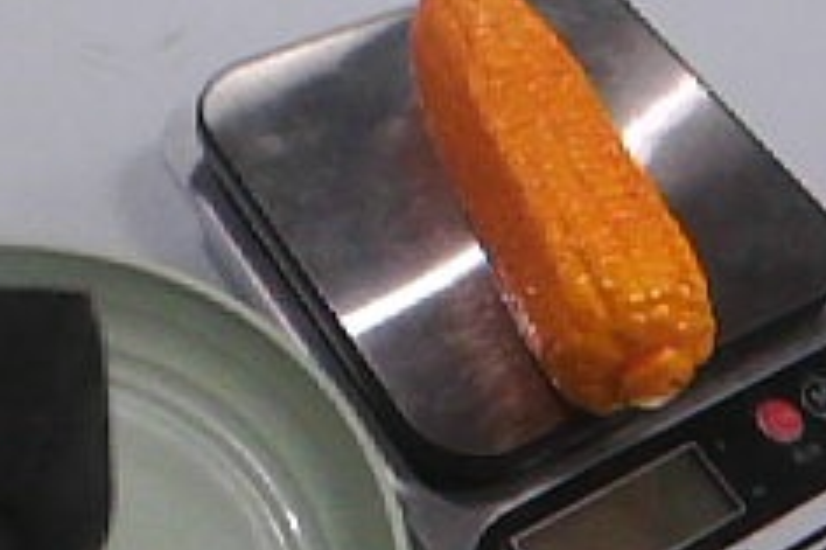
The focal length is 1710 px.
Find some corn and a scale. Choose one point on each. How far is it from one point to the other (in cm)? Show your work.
Corn: at (600, 275), depth ≈ 38.4 cm
Scale: at (607, 548), depth ≈ 39.3 cm
Offset in the image plane ≈ 6.4 cm
Depth offset = 39.3 − 38.4 = 0.9 cm
Total distance = √(offset in the image plane² + depth offset²) = √(6.4² + 0.9²) = 6.5 cm
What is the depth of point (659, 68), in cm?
49.6
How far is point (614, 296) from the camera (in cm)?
38.1
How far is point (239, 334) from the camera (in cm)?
41.7
